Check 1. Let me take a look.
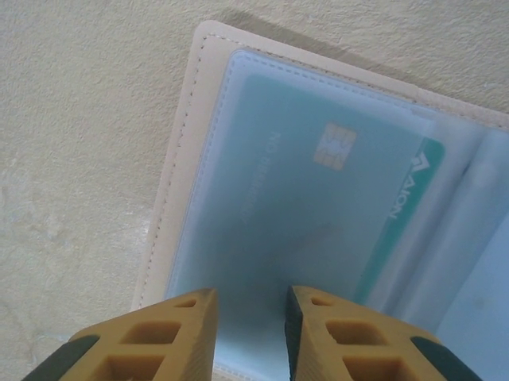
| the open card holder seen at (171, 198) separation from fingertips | 42 millimetres. |
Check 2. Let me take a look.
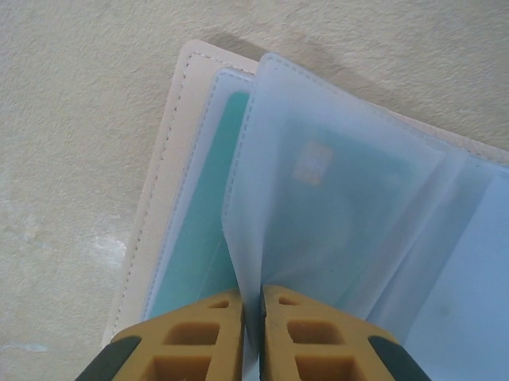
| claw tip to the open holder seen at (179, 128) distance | 58 millimetres. |
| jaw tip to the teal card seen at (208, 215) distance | 29 millimetres. |
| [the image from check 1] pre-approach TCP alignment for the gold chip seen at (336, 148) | Right by 22 millimetres; up by 44 millimetres. |
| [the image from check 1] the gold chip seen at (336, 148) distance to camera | 86 millimetres. |
